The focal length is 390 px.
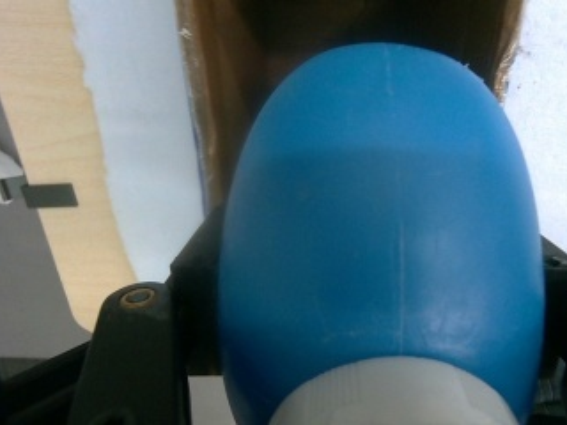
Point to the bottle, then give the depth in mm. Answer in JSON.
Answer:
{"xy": [385, 220], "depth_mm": 62}

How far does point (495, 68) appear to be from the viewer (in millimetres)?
103

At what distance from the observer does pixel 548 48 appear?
0.818ft

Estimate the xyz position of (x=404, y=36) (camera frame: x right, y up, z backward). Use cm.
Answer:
(8.0, 11.7, -24.7)

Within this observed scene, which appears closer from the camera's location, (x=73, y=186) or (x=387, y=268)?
(x=387, y=268)

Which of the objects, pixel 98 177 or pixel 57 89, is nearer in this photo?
pixel 57 89

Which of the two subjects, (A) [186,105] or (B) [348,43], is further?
(A) [186,105]

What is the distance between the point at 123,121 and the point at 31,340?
1207mm

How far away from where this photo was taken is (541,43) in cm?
24.9

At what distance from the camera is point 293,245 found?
0.07m

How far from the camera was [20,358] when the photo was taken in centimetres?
125.0

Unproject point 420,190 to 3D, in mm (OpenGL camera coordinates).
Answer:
(23, 4, -62)

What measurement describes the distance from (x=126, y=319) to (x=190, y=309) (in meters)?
0.01

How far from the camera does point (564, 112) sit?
0.26 metres

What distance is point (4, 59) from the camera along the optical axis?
291 millimetres

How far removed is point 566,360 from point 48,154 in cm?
35.1

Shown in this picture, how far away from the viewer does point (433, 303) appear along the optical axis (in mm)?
58

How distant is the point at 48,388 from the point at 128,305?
1.8 centimetres
